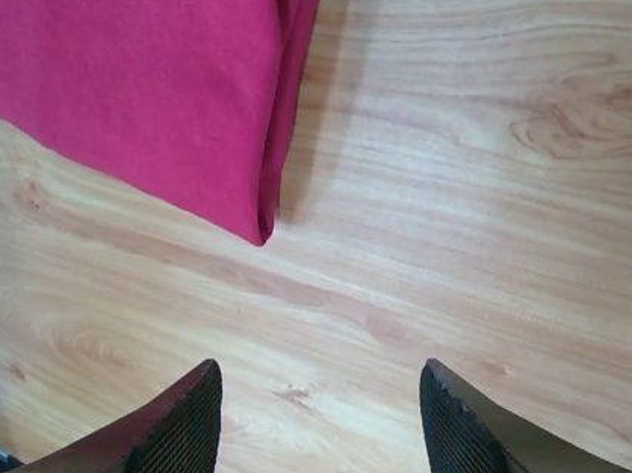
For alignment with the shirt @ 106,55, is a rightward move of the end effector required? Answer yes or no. no
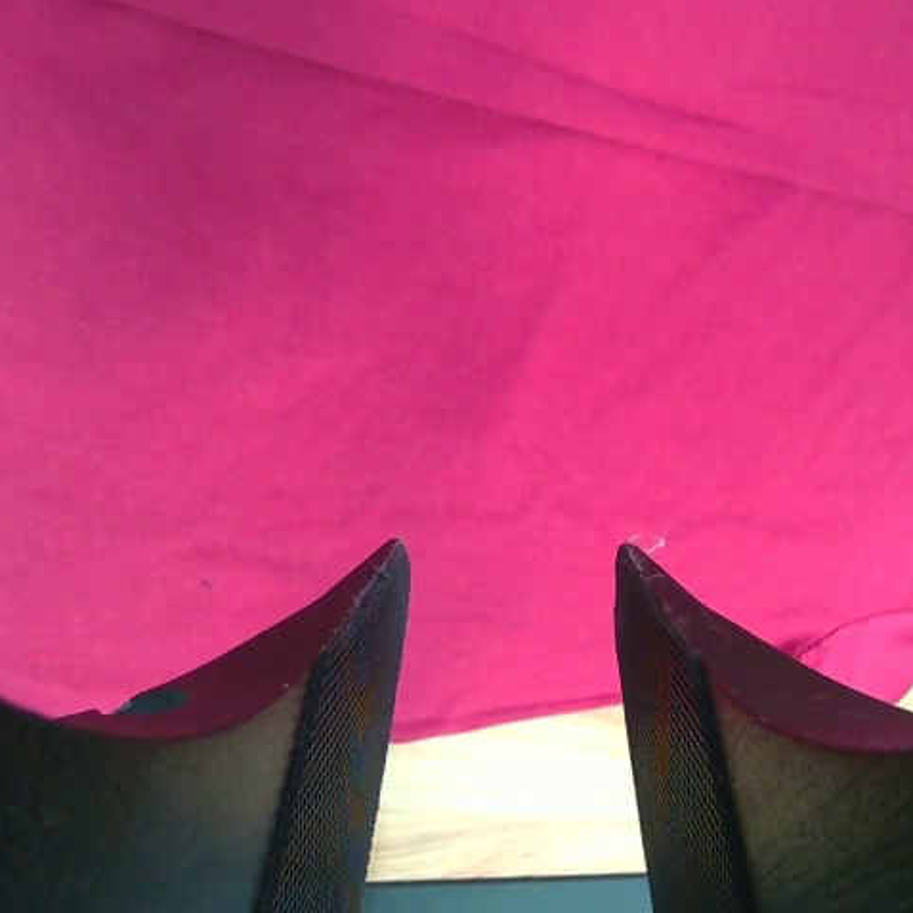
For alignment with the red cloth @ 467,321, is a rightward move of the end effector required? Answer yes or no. no
